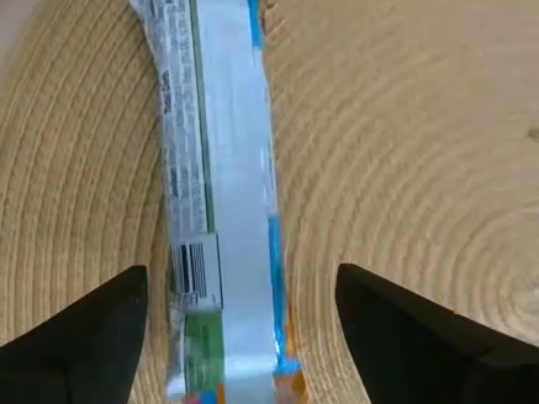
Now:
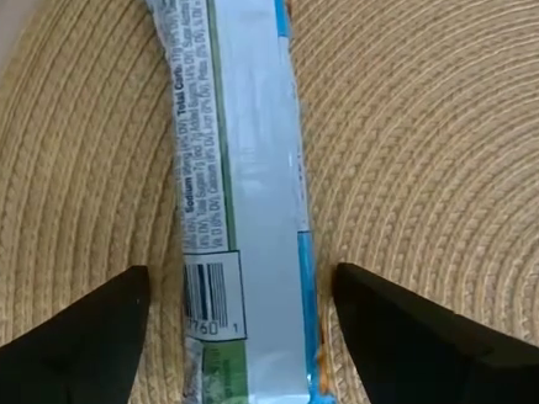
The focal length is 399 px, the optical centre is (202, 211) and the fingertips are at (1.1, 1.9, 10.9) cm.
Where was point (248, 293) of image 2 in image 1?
[225, 270]
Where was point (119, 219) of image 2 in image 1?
[111, 207]
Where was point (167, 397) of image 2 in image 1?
[153, 365]
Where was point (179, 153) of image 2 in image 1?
[165, 146]
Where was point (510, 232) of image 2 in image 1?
[454, 221]
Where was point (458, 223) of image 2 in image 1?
[410, 213]
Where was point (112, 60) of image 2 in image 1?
[106, 64]
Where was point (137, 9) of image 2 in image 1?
[129, 17]
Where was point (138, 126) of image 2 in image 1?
[129, 123]
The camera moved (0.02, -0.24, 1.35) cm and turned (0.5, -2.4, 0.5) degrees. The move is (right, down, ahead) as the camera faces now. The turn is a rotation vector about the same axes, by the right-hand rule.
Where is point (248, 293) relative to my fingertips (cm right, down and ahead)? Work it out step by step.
Match in image 1: (225, 270)
Lens distortion: small
Without the rotation = (225, 270) rotated by (-0.5, 2.4, -0.5) degrees = (242, 273)
Disparity in y = 273 - 293 = -20 px
Pixels from centre = 273 - 211 = 62 px
Depth = (focal length * move down - pixels from centre * move ahead) / disparity = (399 * (-0.24) - 62 * 1.35) / (-20) = (-95.76 - 83.7) / (-20) = -179.46 / (-20) = 9.0 cm
Right of the camera = (x - centre x) * depth / focal length = (248 - 202) * 9.0 / 399 = 1.0 cm
Down from the camera = (y - centre y) * depth / focal length = (293 - 211) * 9.0 / 399 = 1.8 cm
Offset = (right, down, depth) - fingertips = (1.0, 1.8, 9.0) - (1.1, 1.9, 10.9) = (-0.1, -0.1, -1.9) cm
Between the fingers? yes
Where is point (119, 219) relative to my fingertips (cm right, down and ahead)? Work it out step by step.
Match in image 1: (111, 207)
Lens distortion: small
Without the rotation = (111, 207) rotated by (-0.5, 2.4, -0.5) degrees = (128, 211)
Disparity in x = 128 - 119 = 9 px, too small to triangulate
Depth ≈ 11.0 cm
Right of the camera = (x - centre x) * depth / focal length = (119 - 202) * 11.0 / 399 = -2.3 cm
Down from the camera = (y - centre y) * depth / focal length = (219 - 211) * 11.0 / 399 = 0.2 cm
Offset = (right, down, depth) - fingertips = (-2.3, 0.2, 11.0) - (1.1, 1.9, 10.9) = (-3.4, -1.7, 0.1) cm
Between the fingers? maybe
